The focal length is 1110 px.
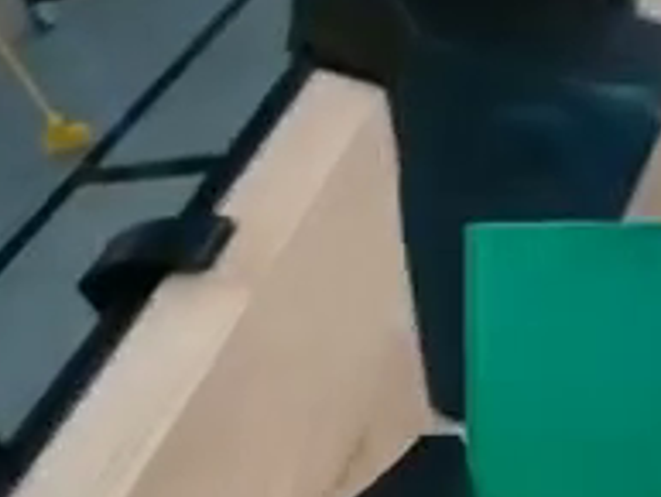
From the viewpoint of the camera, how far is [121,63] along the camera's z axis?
3157mm

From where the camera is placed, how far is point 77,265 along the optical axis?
7.583 feet

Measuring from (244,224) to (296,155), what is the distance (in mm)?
41

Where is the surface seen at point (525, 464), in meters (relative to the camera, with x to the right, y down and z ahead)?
(0.017, 0.018, 0.093)

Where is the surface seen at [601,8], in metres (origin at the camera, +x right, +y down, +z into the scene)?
(0.043, -0.039, 0.175)

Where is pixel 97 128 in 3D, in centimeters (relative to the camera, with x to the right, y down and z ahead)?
(-53.8, -28.5, 283.3)

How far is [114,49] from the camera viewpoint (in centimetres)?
325.5

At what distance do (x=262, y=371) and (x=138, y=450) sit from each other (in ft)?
0.14

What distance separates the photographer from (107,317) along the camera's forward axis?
40.9 centimetres

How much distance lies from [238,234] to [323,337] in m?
0.08

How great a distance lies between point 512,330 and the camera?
0.10 meters

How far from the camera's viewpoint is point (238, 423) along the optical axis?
0.33 m

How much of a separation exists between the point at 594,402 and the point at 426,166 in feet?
0.20

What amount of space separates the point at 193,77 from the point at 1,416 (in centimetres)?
255.5

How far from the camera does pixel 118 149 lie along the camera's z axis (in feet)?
8.83

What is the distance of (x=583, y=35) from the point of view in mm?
168

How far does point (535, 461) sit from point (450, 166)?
63 mm

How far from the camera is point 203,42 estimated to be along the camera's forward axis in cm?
306.0
